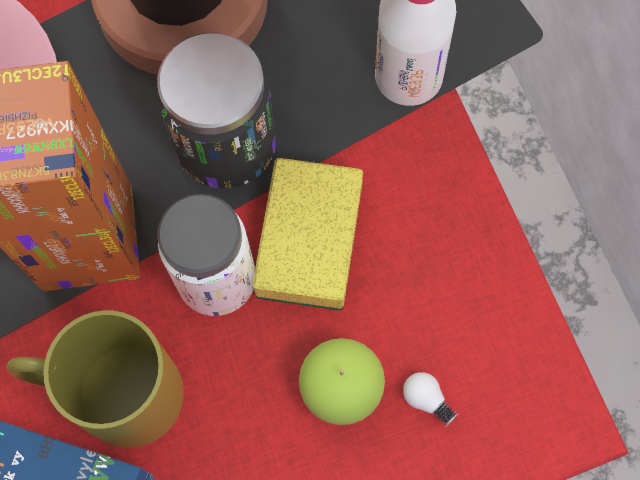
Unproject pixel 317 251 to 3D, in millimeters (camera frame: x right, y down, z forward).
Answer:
(-2, 8, 798)

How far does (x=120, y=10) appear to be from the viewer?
86.0 centimetres

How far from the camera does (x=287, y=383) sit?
0.802 meters

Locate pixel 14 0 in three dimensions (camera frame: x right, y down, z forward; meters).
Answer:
(-0.248, -0.194, 0.882)

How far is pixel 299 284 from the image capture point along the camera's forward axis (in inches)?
31.10

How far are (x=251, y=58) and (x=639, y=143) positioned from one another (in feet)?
2.430

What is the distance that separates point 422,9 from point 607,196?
2.755ft

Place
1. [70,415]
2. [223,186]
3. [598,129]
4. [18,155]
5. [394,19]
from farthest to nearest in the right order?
[598,129] > [223,186] > [394,19] > [70,415] > [18,155]

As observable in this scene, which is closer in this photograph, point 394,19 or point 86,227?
point 86,227

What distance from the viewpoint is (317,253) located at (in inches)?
31.38

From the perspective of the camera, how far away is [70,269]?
783 millimetres

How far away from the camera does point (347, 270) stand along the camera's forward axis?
79.4 centimetres

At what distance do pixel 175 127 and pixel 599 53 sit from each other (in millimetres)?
772

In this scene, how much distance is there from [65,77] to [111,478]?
0.874ft

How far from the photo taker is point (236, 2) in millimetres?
860

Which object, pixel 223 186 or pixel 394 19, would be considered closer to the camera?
pixel 394 19

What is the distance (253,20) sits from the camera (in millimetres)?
860
